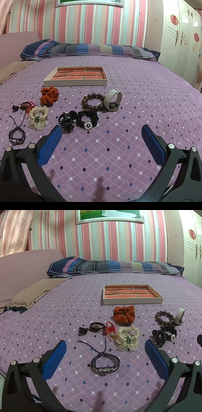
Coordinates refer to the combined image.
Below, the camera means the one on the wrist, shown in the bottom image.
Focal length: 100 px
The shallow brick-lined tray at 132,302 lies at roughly 0.463 m from the camera.
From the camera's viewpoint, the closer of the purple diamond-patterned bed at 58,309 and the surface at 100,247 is the purple diamond-patterned bed at 58,309.
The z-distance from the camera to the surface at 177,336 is 0.250 m.
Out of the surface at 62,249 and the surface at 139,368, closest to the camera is the surface at 139,368.
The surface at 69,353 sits 0.254 m from the camera.
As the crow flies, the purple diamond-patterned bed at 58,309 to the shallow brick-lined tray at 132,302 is 0.387 m.
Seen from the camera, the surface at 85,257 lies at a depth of 1.728 m.
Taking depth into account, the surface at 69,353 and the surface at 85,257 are 1.936 m apart.
